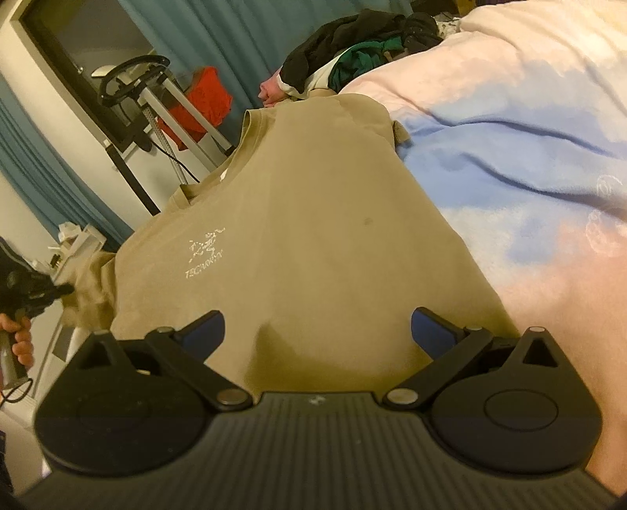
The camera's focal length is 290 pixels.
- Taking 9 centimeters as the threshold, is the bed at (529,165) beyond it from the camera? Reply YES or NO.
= YES.
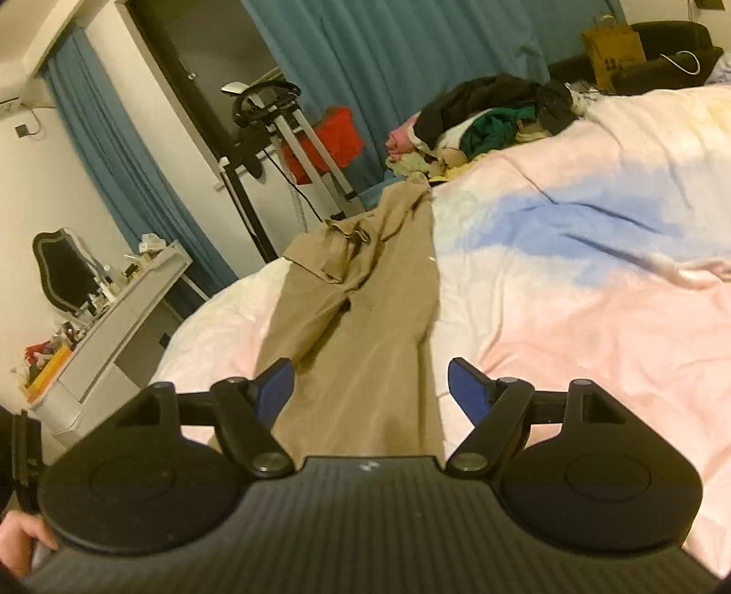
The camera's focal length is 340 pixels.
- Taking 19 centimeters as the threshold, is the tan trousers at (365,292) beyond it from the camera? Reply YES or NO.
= YES.
